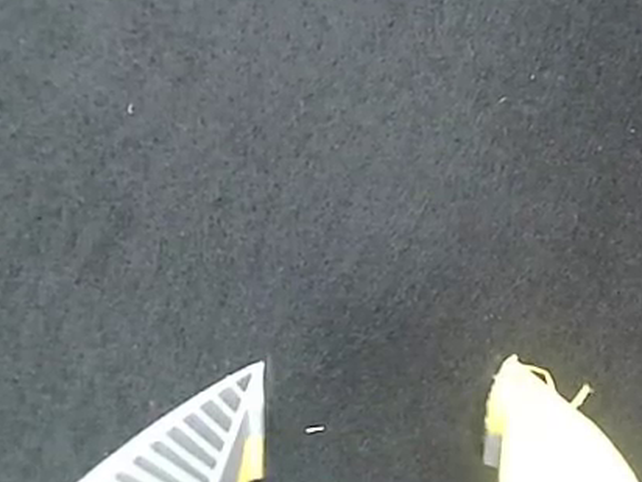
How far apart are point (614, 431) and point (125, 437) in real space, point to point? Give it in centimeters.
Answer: 11.3 cm.
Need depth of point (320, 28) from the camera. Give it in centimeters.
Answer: 14.9 cm.
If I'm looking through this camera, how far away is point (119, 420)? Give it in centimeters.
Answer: 14.9 cm.
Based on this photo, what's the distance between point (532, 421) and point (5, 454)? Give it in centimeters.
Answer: 10.4 cm.
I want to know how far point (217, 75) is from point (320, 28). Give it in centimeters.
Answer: 2.4 cm.
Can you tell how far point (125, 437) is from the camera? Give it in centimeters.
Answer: 14.9 cm.
